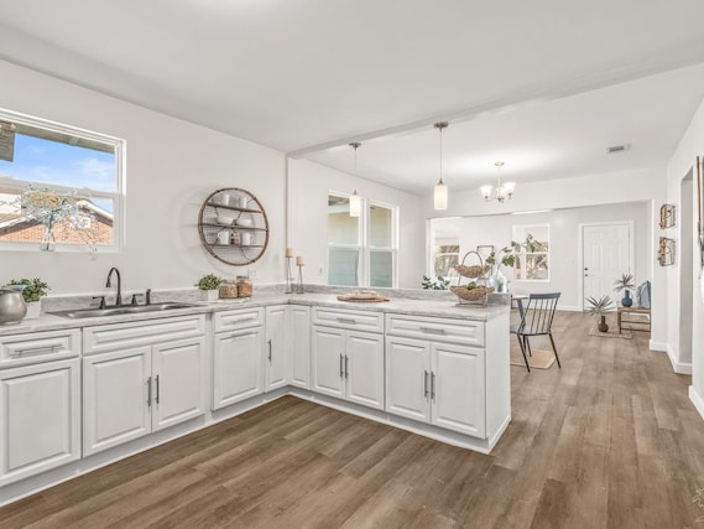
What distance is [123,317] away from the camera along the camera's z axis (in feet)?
8.19

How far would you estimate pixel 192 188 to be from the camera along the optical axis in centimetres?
357

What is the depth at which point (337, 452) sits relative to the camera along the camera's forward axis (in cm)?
254

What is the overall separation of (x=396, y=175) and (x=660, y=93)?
10.8 feet

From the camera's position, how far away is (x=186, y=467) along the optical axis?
7.85 feet

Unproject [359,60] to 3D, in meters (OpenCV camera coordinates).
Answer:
(0.05, -1.31, 2.47)

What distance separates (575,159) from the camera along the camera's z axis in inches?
184

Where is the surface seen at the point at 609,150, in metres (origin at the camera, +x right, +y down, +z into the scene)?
(2.92, -1.29, 4.28)

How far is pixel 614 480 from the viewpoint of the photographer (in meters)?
2.13

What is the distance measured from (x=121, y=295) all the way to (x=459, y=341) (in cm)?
257

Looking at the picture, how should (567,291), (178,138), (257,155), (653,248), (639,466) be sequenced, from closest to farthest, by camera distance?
(639,466)
(178,138)
(257,155)
(653,248)
(567,291)

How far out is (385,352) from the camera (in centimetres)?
295

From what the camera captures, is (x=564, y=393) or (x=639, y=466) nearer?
(x=639, y=466)

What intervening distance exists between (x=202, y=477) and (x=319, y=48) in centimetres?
263

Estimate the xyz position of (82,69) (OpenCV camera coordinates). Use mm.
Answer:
(-1788, -1291, 2640)

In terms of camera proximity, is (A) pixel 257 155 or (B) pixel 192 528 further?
(A) pixel 257 155

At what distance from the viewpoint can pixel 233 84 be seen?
2.84 meters

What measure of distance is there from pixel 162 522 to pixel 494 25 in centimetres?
305

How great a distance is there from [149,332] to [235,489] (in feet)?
3.81

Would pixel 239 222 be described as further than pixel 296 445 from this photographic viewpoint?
Yes

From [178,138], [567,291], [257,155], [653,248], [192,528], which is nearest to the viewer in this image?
[192,528]

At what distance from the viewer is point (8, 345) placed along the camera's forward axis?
6.75ft

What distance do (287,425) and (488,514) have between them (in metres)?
1.59
